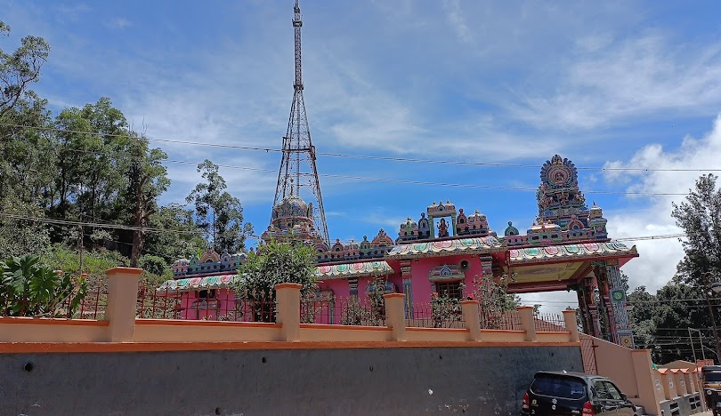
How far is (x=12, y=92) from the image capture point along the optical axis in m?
33.6

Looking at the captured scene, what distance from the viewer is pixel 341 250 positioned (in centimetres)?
2400

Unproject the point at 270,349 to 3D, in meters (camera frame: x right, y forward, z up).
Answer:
(-1.39, 8.12, -2.19)

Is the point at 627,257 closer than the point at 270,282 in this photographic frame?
No

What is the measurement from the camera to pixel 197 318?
8992 mm

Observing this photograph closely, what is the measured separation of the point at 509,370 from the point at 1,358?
11.0 meters

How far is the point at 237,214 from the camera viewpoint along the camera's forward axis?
52000 millimetres

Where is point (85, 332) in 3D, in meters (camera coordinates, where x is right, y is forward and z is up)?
(-3.27, 6.27, -1.48)

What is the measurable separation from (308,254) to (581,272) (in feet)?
50.8

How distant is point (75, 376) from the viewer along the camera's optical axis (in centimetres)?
606

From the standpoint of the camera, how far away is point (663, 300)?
50031 millimetres

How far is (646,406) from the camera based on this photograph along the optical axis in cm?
1541

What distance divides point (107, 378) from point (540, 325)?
12.7 m

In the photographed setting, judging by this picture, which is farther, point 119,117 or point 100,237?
point 119,117

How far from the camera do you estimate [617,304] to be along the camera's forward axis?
2000 cm

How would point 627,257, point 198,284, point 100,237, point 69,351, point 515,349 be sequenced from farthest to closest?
point 100,237 > point 198,284 > point 627,257 > point 515,349 > point 69,351

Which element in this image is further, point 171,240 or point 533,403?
point 171,240

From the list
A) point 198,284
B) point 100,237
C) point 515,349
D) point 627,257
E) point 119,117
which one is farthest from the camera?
point 119,117

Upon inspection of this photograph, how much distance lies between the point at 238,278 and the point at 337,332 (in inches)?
306

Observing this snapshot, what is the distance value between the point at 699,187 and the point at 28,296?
4414 centimetres

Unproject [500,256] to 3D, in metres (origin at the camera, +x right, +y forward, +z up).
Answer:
(5.66, 21.27, -1.96)

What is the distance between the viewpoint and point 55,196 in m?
40.4

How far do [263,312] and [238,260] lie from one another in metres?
15.5
